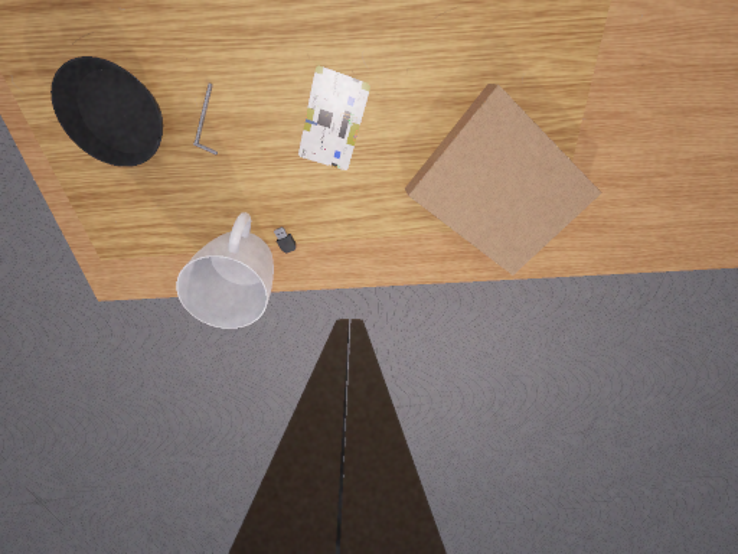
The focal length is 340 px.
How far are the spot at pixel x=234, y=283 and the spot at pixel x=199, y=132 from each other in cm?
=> 17.6 centimeters.
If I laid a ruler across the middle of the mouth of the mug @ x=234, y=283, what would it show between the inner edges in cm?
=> 8.7 centimeters.
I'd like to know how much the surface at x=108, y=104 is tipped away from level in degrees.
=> 0°.
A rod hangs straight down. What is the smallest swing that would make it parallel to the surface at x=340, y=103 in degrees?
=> 90°.
